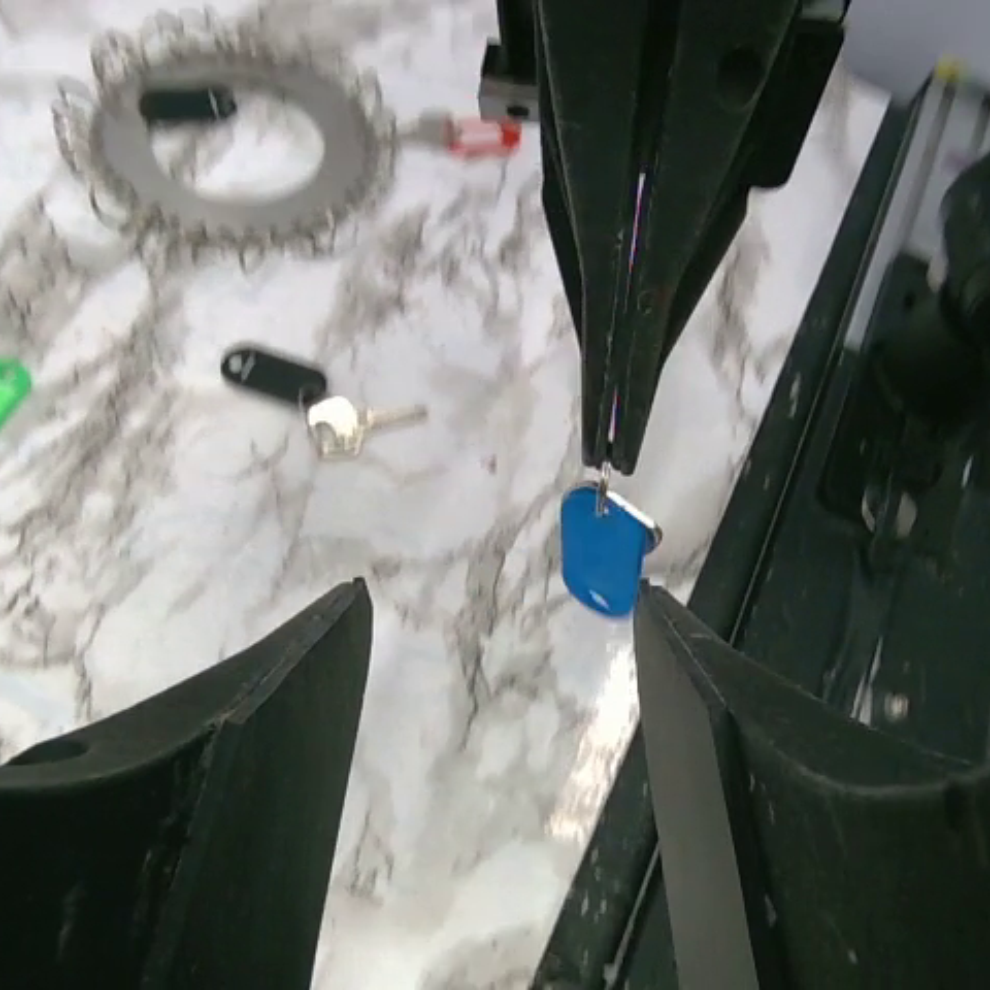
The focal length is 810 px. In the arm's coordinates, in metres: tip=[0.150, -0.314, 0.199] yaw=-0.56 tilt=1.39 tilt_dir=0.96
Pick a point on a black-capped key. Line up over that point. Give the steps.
Black-capped key: pixel (275, 376)
Spot straight below the gripper: (409, 782)
Offset right in the picture ≈ -0.072 m
Offset up in the picture ≈ 0.168 m
Picture right, in the arm's axes = (cos(yaw), sin(yaw)) = (cos(-0.56), sin(-0.56)) = (0.847, -0.531)
Picture up, in the arm's axes = (-sin(yaw), cos(yaw)) = (0.531, 0.847)
Move = offset right × picture right + offset up × picture up = -0.072 × (0.847, -0.531) + 0.168 × (0.531, 0.847) = (0.028, 0.181) m
New position = tip + move = (0.150, -0.314) + (0.028, 0.181) = (0.178, -0.133) m
Length of the move = √(0.028² + 0.181²) = 0.183 m
Lined up already (within 0.02 m)? 0.183 ≥ 0.02, so no
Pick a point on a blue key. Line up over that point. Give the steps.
Blue key: pixel (609, 537)
Spot straight below the gripper: (409, 782)
Offset right in the picture ≈ 0.030 m
Offset up in the picture ≈ 0.029 m
Picture right, in the arm's axes = (cos(yaw), sin(yaw)) = (cos(-0.56), sin(-0.56)) = (0.847, -0.531)
Picture up, in the arm's axes = (-sin(yaw), cos(yaw)) = (0.531, 0.847)
Move = offset right × picture right + offset up × picture up = 0.030 × (0.847, -0.531) + 0.029 × (0.531, 0.847) = (0.041, 0.009) m
New position = tip + move = (0.150, -0.314) + (0.041, 0.009) = (0.191, -0.305) m
Length of the move = √(0.041² + 0.009²) = 0.042 m
Lined up already (within 0.02 m)? 0.042 ≥ 0.02, so no
